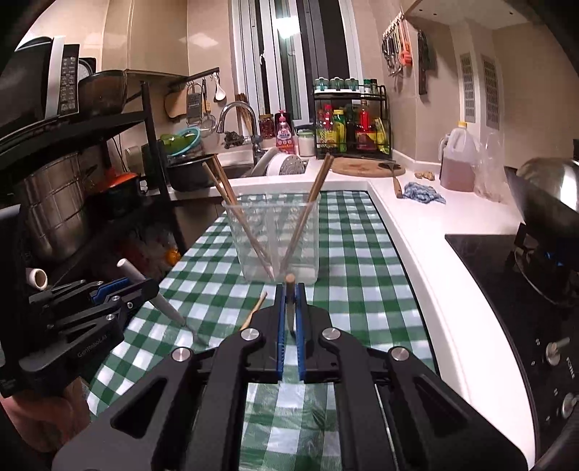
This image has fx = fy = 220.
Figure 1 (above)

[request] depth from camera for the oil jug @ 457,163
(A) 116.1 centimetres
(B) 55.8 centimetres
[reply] (B)
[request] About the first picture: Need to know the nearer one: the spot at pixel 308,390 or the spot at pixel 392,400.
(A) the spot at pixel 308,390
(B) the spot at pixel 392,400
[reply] (B)
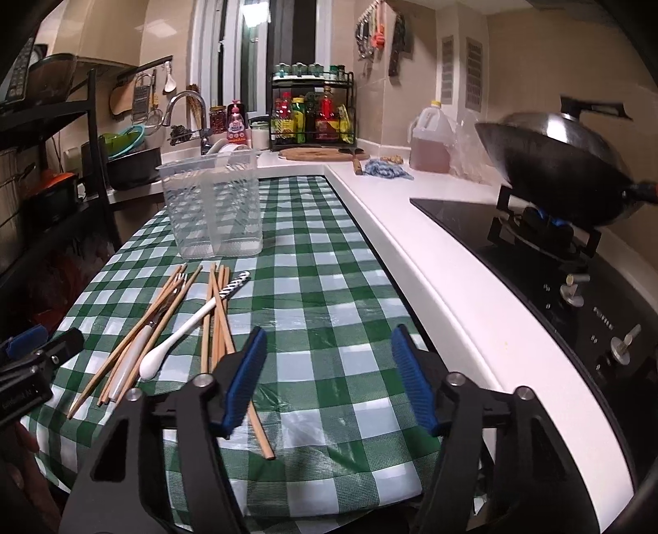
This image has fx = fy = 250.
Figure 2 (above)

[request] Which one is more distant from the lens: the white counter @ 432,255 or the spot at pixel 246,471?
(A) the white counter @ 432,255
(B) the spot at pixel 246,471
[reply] (A)
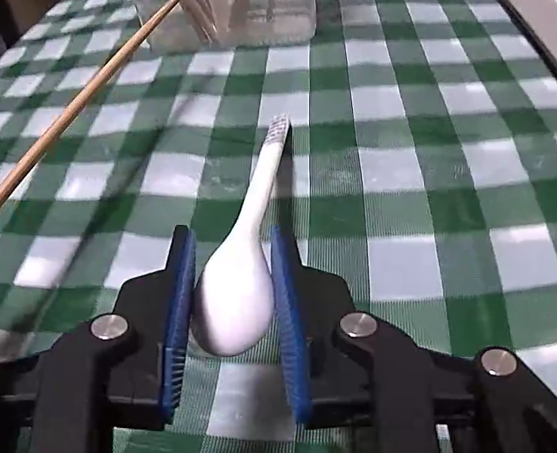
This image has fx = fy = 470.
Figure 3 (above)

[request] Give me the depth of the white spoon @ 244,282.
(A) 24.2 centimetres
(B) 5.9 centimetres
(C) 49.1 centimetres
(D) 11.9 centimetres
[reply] (D)
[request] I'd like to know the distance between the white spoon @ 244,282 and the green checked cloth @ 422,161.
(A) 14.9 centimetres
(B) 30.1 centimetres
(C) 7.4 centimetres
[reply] (A)
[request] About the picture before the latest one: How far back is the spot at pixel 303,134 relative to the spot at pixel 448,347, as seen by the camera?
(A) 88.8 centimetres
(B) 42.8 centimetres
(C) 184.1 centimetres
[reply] (A)
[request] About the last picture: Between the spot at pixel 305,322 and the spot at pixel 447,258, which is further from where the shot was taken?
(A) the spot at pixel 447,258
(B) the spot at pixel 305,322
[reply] (A)
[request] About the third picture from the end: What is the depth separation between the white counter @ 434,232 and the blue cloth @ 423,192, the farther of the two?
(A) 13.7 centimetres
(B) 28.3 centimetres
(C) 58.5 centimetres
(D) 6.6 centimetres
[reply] (A)
